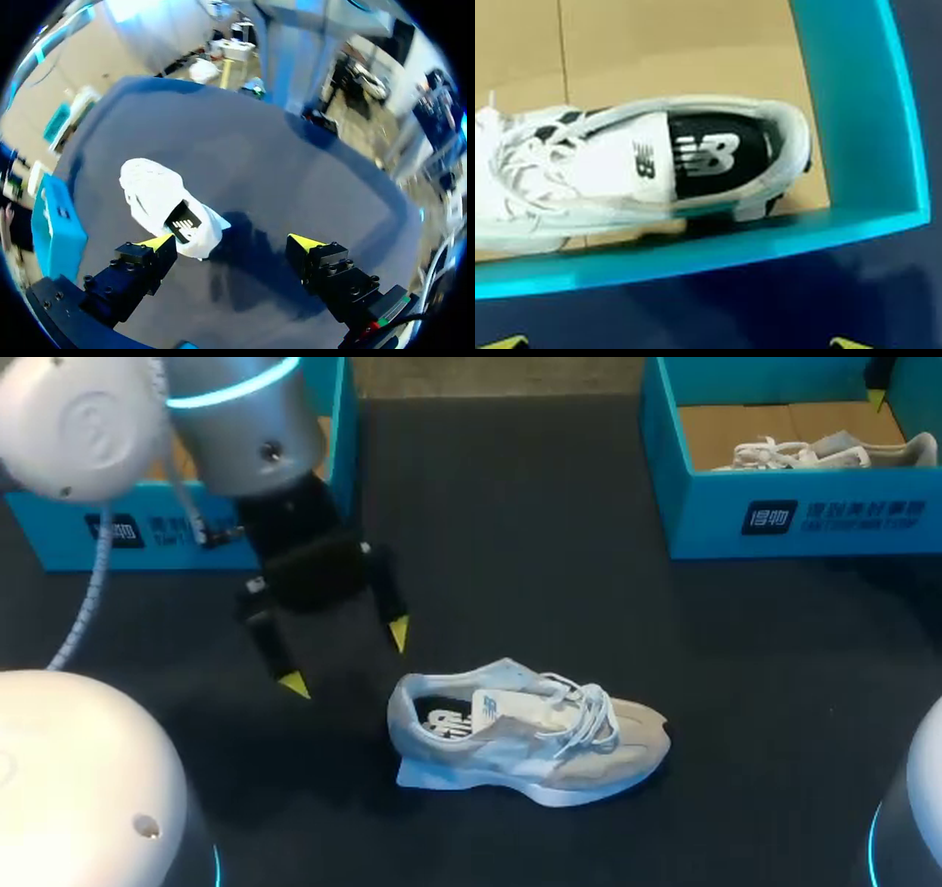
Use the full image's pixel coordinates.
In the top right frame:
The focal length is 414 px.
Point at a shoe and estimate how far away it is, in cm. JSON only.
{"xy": [615, 166], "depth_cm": 24.0}
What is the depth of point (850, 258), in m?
0.348
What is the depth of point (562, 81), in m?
0.336
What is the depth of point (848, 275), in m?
0.347
